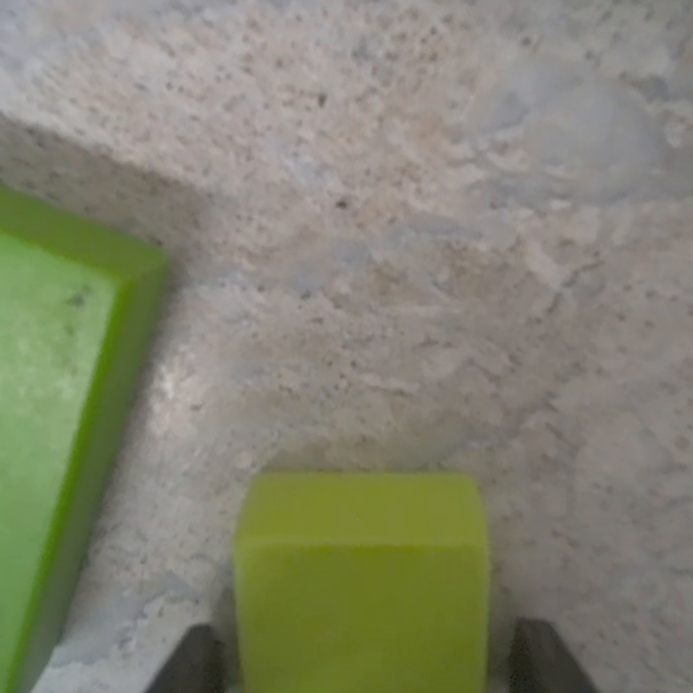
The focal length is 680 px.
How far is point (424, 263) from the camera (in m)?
0.086
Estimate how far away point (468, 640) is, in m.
0.077
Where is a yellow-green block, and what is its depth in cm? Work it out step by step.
Location: (359, 549)
Endpoints: (239, 653), (486, 653)
Span in the image = 486 − 239 = 247 px
Physical span ≈ 2.9 cm
Distance from the camera = focal length × physical span / span in the image = 680 × 2.9 / 247 = 8.0 cm
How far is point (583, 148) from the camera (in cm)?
8.2
